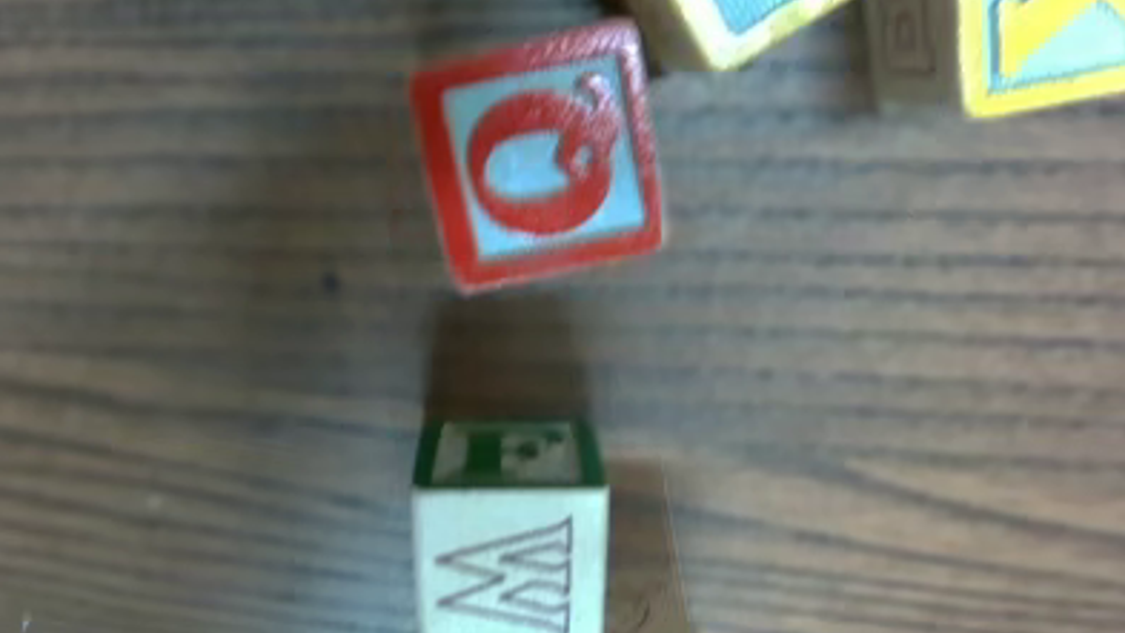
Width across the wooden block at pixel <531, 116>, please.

2.9 centimeters

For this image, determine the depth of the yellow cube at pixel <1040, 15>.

11.3 centimeters

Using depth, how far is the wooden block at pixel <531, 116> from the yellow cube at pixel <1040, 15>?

6.4 centimeters

